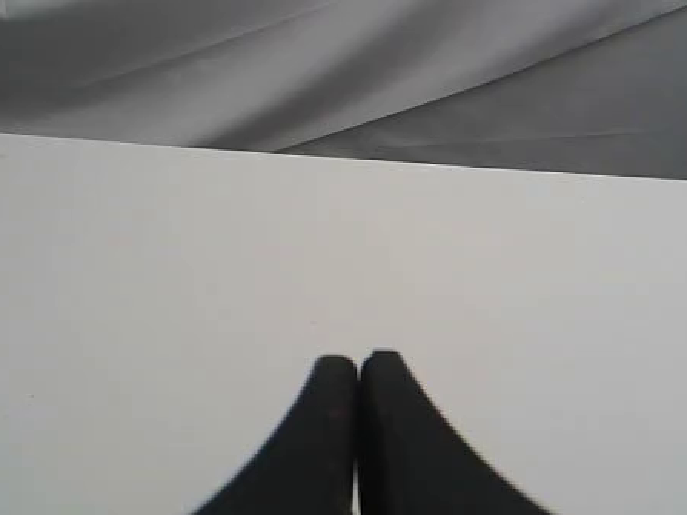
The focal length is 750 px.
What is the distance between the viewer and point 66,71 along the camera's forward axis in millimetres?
1183

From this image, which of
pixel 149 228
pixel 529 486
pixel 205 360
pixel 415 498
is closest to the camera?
pixel 415 498

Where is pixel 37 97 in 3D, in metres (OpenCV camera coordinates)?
(-0.488, -0.256, 1.214)

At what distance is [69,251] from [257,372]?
210 millimetres

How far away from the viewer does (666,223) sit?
0.599 m

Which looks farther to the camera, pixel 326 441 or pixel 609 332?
pixel 609 332

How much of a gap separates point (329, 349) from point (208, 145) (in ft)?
2.744

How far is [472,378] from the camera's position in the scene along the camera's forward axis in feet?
1.429

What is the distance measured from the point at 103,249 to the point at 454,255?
26.1 centimetres

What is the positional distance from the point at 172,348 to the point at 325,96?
79.4cm

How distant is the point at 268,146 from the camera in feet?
4.076

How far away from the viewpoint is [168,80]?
1192mm

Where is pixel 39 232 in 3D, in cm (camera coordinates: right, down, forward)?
(-23.5, -1.9, 59.1)

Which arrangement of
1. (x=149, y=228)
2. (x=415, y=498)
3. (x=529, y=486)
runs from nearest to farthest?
1. (x=415, y=498)
2. (x=529, y=486)
3. (x=149, y=228)

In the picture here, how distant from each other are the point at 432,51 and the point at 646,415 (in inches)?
33.03

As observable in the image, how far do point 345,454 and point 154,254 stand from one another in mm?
497

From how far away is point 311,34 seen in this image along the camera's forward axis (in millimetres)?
1135

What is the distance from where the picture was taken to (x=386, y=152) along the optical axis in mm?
1246

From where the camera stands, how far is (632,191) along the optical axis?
64.9 cm

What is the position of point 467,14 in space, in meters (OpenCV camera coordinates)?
(0.184, -0.358, 1.108)

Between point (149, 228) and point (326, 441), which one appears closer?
point (326, 441)

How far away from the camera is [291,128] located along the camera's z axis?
1224 mm

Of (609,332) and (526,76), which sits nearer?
(609,332)
